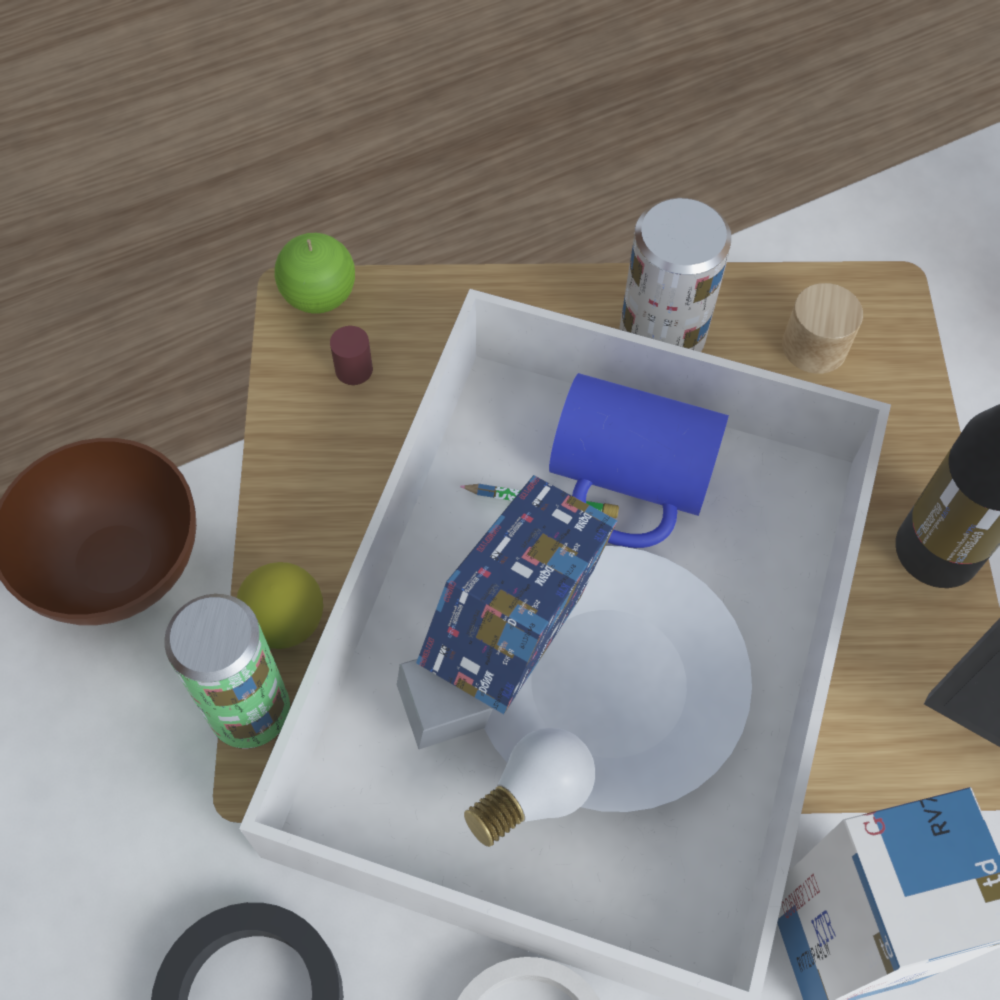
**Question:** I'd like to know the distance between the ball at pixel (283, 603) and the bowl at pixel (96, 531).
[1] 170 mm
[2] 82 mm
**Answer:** 1

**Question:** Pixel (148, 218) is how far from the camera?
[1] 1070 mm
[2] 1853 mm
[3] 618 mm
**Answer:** 2

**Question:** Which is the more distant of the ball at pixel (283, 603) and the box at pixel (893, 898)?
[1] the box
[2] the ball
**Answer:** 2

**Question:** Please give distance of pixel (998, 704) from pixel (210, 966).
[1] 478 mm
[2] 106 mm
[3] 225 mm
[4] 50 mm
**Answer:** 1

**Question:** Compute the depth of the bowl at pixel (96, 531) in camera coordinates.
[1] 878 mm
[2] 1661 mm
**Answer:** 1

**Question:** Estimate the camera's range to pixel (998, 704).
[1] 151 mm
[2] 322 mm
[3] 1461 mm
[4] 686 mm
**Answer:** 4

